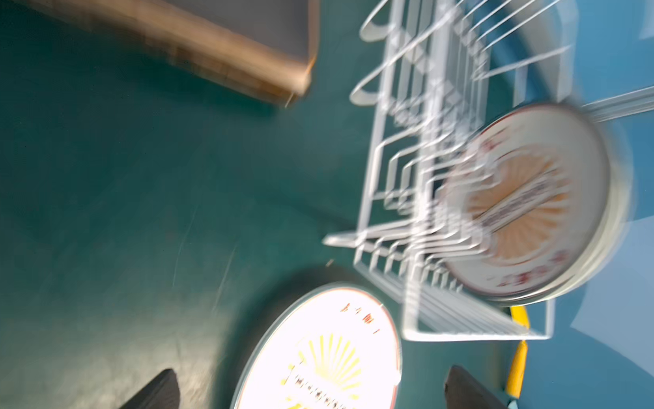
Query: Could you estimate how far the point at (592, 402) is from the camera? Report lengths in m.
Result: 0.556m
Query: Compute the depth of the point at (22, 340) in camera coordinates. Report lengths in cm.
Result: 12.6cm
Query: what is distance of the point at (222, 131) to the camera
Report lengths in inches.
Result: 7.9in
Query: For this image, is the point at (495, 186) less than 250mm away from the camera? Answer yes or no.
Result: No
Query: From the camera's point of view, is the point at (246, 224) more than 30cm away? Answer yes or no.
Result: No
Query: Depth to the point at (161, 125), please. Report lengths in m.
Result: 0.176m
